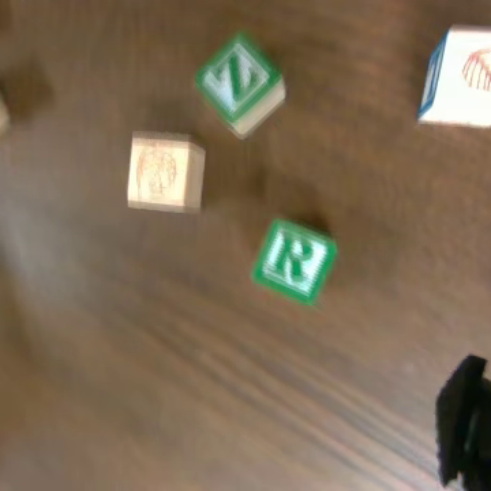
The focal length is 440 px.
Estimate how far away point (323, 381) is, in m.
0.227
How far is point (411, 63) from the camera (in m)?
0.205
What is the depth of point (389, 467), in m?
0.221
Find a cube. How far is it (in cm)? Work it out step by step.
Position in the image: (165, 165)
Edge pixels: (130, 168), (202, 175)
Size in pixels = √((202 − 130)² + (175 − 168)²) = 72 px
Real size ≈ 3.6 cm
Depth = focal length × real size ÷ size in pixels = 440 × 3.6 ÷ 72 = 22.0 cm
